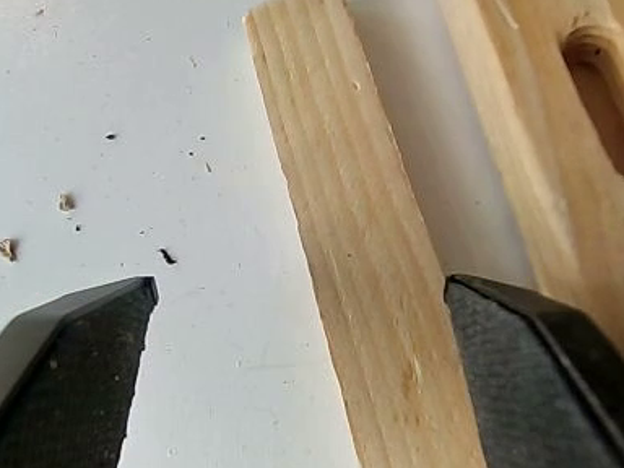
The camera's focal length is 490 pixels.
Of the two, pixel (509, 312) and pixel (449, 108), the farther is pixel (449, 108).
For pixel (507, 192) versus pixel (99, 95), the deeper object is pixel (99, 95).
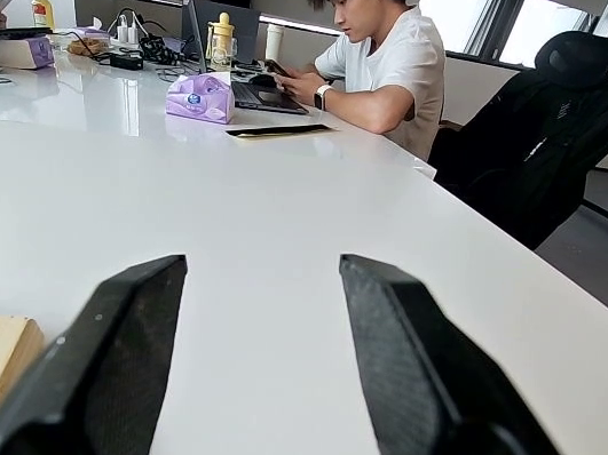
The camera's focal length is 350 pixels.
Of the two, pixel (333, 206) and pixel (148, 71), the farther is pixel (148, 71).
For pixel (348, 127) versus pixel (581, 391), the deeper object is pixel (348, 127).
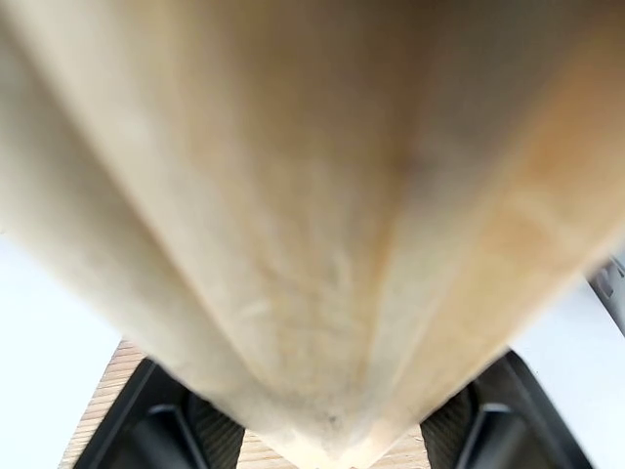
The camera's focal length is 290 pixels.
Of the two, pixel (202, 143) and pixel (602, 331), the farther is pixel (602, 331).
